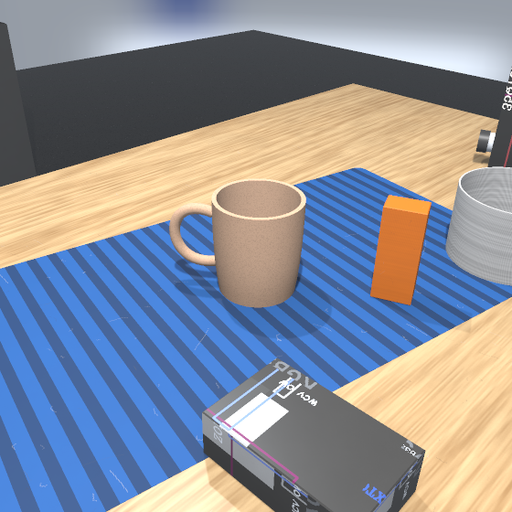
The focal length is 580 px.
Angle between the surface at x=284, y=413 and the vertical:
90°
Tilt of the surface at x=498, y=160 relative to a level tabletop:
90°
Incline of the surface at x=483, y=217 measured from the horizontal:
90°
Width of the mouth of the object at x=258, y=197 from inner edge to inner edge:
73 millimeters
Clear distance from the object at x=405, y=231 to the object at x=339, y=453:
156 millimeters
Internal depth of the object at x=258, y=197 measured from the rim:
83 millimeters
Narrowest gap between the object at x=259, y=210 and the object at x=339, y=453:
105 millimeters
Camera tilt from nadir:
59°
